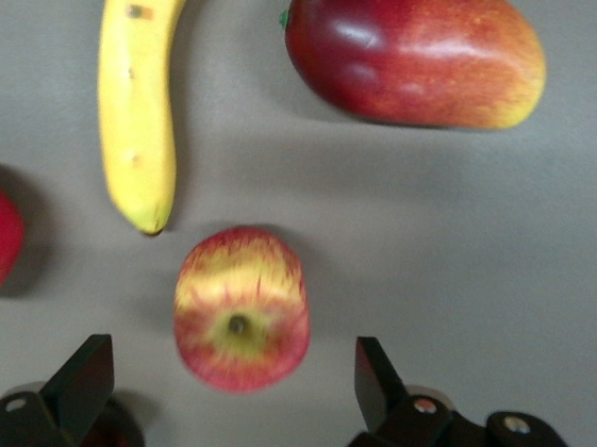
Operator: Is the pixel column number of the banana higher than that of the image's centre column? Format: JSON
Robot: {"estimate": "no"}
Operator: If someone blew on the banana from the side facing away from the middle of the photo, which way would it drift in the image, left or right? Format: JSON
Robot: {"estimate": "right"}
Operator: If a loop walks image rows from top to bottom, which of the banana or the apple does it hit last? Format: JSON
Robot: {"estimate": "the apple"}
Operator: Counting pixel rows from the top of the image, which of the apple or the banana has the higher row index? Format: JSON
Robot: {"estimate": "the apple"}
